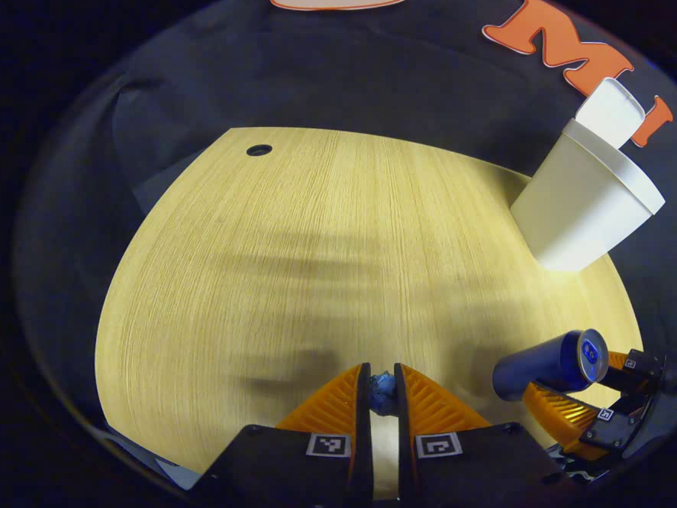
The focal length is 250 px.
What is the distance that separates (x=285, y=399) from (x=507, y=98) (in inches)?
26.09

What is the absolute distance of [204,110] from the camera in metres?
0.399

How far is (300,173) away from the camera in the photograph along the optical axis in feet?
1.304

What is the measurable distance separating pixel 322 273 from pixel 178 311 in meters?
0.180

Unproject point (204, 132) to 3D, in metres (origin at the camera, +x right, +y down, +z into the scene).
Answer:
(-0.346, -0.338, 0.469)

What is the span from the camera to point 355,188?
1.242 ft

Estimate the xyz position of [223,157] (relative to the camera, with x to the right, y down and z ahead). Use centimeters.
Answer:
(-23.3, -21.2, 40.8)

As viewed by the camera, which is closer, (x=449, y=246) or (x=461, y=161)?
(x=449, y=246)

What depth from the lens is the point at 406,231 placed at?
12.81 inches

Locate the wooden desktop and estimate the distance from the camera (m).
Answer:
[319,251], 0.297 m

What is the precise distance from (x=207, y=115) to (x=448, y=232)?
584 mm

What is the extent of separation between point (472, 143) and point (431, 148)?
0.351 ft

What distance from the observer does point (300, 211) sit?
1.112ft

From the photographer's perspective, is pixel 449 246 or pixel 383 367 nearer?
pixel 383 367

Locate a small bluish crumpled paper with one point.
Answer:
[382, 391]

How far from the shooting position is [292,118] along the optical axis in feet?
1.504

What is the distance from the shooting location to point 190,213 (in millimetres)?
324

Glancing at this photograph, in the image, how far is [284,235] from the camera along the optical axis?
1.020ft

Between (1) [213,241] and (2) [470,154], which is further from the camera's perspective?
(2) [470,154]
